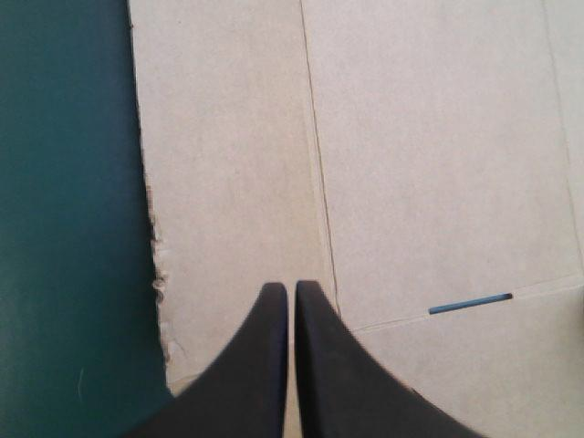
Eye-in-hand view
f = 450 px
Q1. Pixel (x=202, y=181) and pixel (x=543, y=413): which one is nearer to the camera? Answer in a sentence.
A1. Pixel (x=202, y=181) and pixel (x=543, y=413) differ in depth, and the closer of them is pixel (x=202, y=181).

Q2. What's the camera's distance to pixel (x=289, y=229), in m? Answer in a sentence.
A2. Along the camera's viewing axis, pixel (x=289, y=229) is 0.247 m out.

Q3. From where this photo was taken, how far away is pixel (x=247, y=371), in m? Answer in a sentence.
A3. The picture puts pixel (x=247, y=371) at a depth of 0.076 m.

